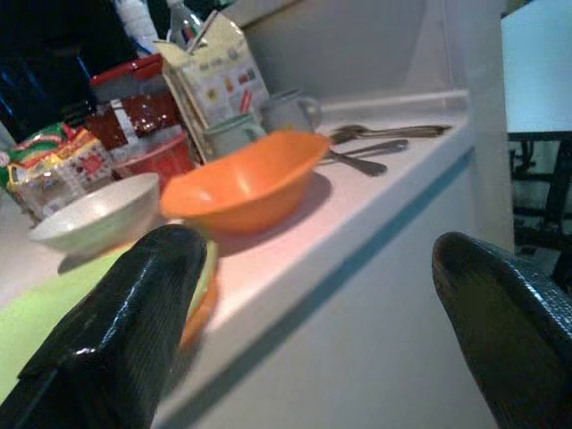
the point at (38,190) minus the point at (302,177) depth (centimeters)	22.7
lens-to-point at (100,240) distance (centimeters)	39.4
the point at (205,22) camera range (centimeters)	58.5
nearer the camera, the point at (270,197) or the point at (127,177)	point at (270,197)
d(the point at (127,177), the point at (302,177)) (centimeters)	36.1
the point at (486,196) depth estimate (centimeters)	50.7
